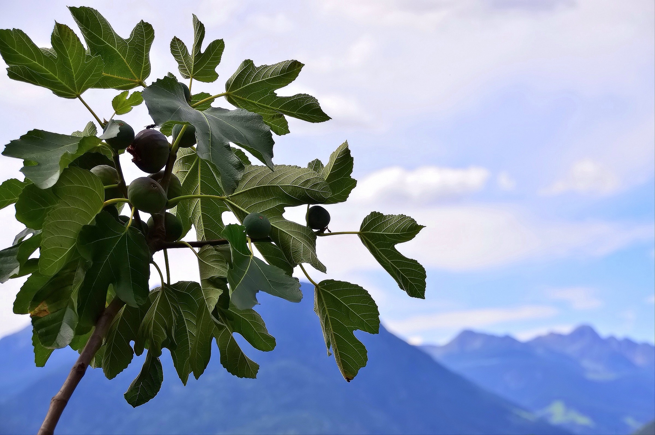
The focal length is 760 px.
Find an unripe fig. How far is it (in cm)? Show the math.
Pixel: (149, 150)
Opposite edges: (146, 129), (152, 173)
Size in pixels = sqrt((152 - 146)^2 + (173 - 129)^2) = 44 px
True size: about 4.4 cm
Depth = focal length * true size / size in pixels = 760 * 4.4 / 44 = 76.0 cm
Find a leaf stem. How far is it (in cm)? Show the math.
Pixel: (192, 197)
Opposite edges: (168, 201), (226, 196)
Size in pixels = sqrt((226 - 168)^2 + (201 - 196)^2) = 58 px
True size: about 5.9 cm
Depth = focal length * true size / size in pixels = 760 * 5.9 / 58 = 77.3 cm
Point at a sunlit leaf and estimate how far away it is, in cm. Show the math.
Pixel: (264, 96)
Opposite edges: (232, 76), (329, 118)
Size in pixels = sqrt((329 - 232)^2 + (118 - 76)^2) = 106 px
True size: about 12.1 cm
Depth = focal length * true size / size in pixels = 760 * 12.1 / 106 = 86.8 cm
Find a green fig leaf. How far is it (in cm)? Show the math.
Pixel: (212, 129)
Opposite edges: (145, 88), (271, 165)
Size in pixels = sqrt((271 - 145)^2 + (165 - 88)^2) = 148 px
True size: about 13.9 cm
Depth = focal length * true size / size in pixels = 760 * 13.9 / 148 = 71.4 cm
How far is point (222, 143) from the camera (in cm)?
70.8
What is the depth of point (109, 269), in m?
0.709
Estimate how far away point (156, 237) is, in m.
0.768
